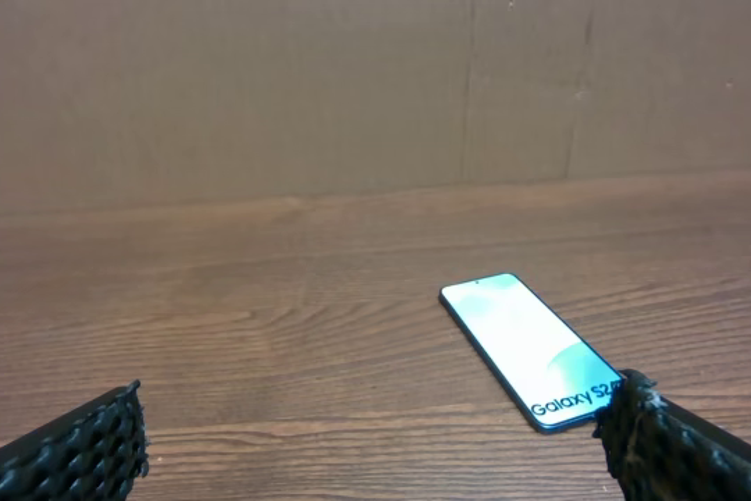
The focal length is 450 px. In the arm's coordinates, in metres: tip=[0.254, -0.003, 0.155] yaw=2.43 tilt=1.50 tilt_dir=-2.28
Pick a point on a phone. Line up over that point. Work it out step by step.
Phone: at (556, 376)
Going straight down, the gripper lands: below the picture
Gap right in the picture ~ 0.131 m
Gap up in the picture ~ 0.159 m
Picture right, in the arm's axes = (cos(yaw), sin(yaw)) = (cos(2.43), sin(2.43)) = (-0.757, 0.653)
Picture up, in the arm's axes = (-sin(yaw), cos(yaw)) = (-0.653, -0.757)
Move = gap right * picture right + gap up * picture up = 0.131 * (-0.757, 0.653) + 0.159 * (-0.653, -0.757) = (-0.203, -0.035) m
Target = tip + move = (0.254, -0.003) + (-0.203, -0.035) = (0.051, -0.038) m
Length of the move = sqrt((-0.203)**2 + (-0.035)**2) = 0.206 m
Already lined up (within 0.02 m)? 0.206 >= 0.02, so no
